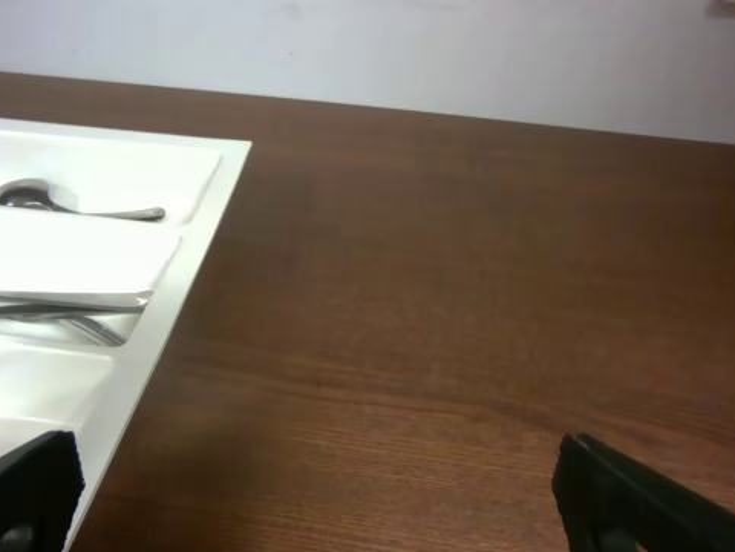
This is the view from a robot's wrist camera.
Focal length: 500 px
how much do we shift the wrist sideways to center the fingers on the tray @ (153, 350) Left 7.5 centimeters
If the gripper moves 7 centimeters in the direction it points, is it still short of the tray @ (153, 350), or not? Yes
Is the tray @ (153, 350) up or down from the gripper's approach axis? Down
